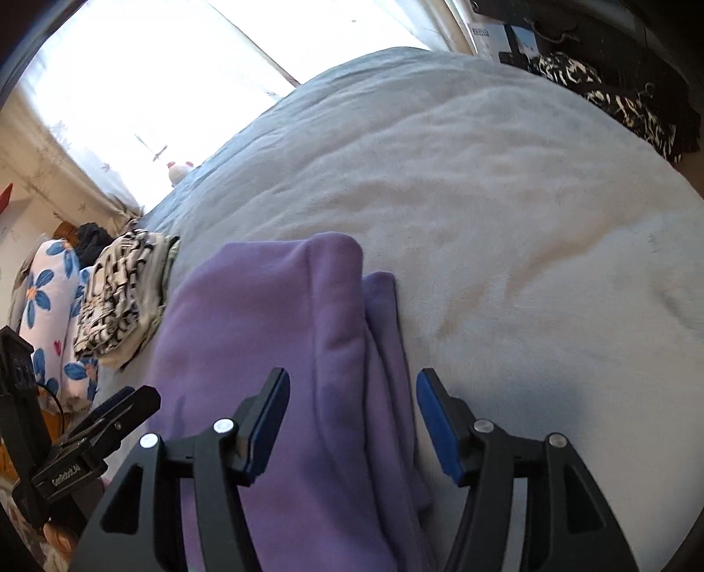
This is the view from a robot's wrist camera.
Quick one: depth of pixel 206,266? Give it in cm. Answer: The camera is separated from pixel 206,266 by 20.5 cm.
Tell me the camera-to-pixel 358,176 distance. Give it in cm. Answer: The camera sees pixel 358,176 at a depth of 32.8 cm.
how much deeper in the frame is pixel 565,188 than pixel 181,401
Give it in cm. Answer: The depth gap between pixel 181,401 and the farther pixel 565,188 is 3.2 cm.
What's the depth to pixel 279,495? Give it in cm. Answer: In this image, the depth of pixel 279,495 is roughly 11.5 cm.
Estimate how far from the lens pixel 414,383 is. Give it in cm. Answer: The camera sees pixel 414,383 at a depth of 18.2 cm.
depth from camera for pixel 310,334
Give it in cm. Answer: Measured from the camera, pixel 310,334 is 16.8 cm away.
